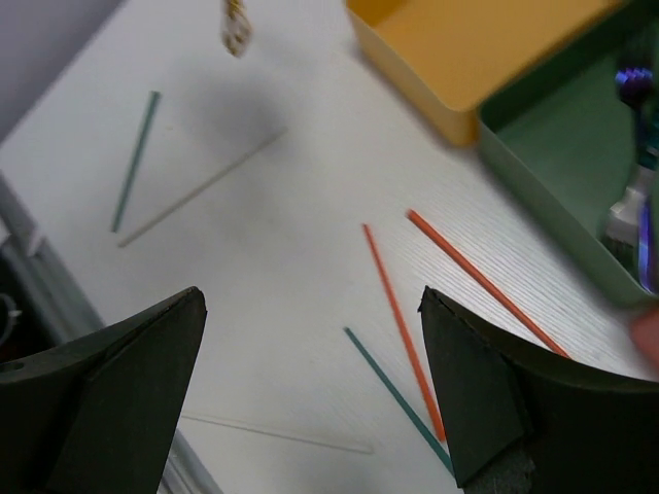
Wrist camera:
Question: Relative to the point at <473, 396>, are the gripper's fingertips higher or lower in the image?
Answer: In the image, the gripper's fingertips appear higher than the point at <473, 396>.

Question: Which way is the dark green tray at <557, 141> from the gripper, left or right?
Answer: Measured against the claw, the dark green tray at <557, 141> lies right.

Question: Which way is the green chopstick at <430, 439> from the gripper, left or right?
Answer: Measured against the claw, the green chopstick at <430, 439> lies right.

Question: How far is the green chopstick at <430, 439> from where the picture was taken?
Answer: From where the picture was taken, the green chopstick at <430, 439> is about 304 millimeters away.

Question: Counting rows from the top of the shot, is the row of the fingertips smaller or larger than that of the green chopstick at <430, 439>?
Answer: The row number is smaller for the fingertips.

